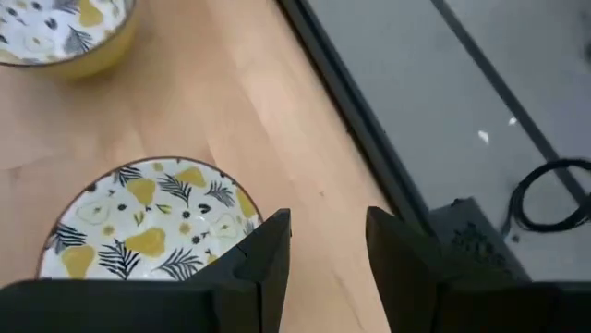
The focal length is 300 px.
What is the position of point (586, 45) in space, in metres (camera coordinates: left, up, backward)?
(-1.311, 0.551, -1.326)

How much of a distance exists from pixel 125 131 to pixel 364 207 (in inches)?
7.67

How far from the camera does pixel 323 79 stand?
26.1 centimetres

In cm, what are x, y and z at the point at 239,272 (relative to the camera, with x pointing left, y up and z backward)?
(1.2, -2.1, -6.0)

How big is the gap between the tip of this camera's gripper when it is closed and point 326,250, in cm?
11.4

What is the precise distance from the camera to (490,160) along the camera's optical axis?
41.03 inches

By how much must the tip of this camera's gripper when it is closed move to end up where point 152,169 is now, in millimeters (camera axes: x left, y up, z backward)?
(98, 17, -71)

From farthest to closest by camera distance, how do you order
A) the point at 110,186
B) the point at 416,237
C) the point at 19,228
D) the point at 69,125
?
the point at 69,125
the point at 19,228
the point at 110,186
the point at 416,237

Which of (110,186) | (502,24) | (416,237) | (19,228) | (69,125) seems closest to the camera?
(416,237)

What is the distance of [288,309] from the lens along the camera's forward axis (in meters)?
0.201

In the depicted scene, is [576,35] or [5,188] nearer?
[5,188]

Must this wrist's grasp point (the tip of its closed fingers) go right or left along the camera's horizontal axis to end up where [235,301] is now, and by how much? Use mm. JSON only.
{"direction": "left", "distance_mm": 20}

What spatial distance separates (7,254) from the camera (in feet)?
0.641

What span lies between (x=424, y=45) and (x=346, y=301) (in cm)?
121.1

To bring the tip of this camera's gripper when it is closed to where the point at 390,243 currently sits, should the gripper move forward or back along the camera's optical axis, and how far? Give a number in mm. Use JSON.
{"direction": "back", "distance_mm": 29}

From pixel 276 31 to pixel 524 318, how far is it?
0.280 metres

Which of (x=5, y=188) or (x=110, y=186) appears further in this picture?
(x=5, y=188)

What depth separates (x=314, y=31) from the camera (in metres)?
0.262

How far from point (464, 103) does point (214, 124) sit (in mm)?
1140

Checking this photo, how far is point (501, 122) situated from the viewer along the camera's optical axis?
1118mm

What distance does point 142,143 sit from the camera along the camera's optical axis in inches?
8.97

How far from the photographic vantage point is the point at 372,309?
205 mm

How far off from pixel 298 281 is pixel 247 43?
20.6cm

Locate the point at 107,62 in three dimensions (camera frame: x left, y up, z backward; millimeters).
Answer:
(141, 79, -218)

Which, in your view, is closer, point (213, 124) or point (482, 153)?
point (213, 124)

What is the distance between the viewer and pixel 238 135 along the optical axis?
0.237m

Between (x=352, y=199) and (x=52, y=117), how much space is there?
0.241 meters
